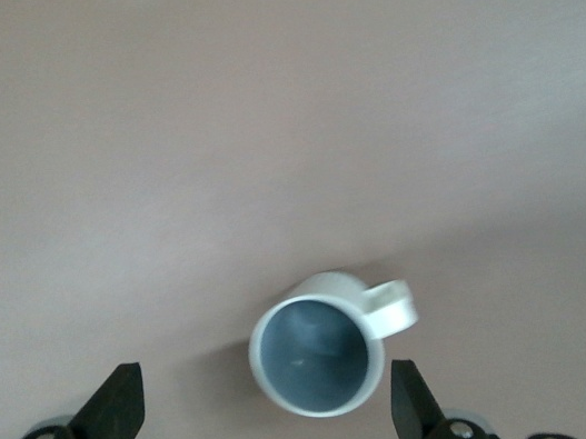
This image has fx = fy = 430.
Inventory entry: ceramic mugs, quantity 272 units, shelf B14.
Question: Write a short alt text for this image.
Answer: A mug with a handle sits on a plain surface, seen from above between two gripper fingers.

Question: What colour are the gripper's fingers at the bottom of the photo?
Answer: The gripper's fingers are black.

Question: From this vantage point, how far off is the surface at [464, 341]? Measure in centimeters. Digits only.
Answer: 35.6

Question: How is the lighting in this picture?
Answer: Soft and rather dim, with gentle shadows.

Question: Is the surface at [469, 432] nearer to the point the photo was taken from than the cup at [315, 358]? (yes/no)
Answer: yes

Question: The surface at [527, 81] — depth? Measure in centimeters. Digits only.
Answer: 33.0

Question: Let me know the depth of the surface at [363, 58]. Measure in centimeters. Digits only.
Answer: 35.4

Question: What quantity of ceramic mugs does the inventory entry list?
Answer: The entry lists 272 units of ceramic mugs.

